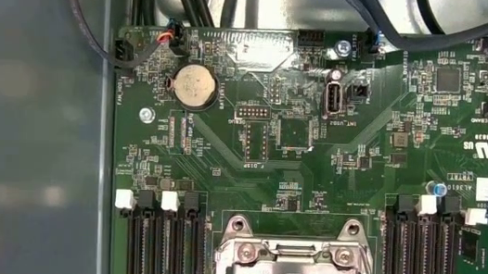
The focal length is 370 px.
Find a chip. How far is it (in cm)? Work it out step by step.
Position in the image: (448, 76)
Edges: (436, 80), (460, 80)
Size in pixels = 460 - 436 = 24 px
True size ≈ 1.2 cm
Depth = focal length * true size / size in pixels = 370 * 1.2 / 24 = 18.5 cm
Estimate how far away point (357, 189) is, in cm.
17.9
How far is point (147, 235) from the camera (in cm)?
17.9
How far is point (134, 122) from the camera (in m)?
0.18
